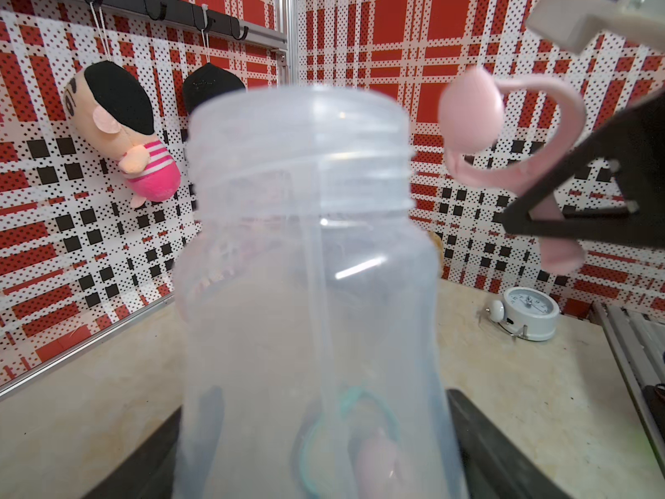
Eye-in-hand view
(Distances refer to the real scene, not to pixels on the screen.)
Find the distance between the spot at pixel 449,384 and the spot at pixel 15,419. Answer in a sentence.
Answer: My estimate is 21.6 inches.
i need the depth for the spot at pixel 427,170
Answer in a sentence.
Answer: It's roughly 25.2 inches from the lens.
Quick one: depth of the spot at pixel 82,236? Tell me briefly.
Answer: 17.2 inches or so.
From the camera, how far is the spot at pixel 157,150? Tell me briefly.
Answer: Roughly 15.6 inches.
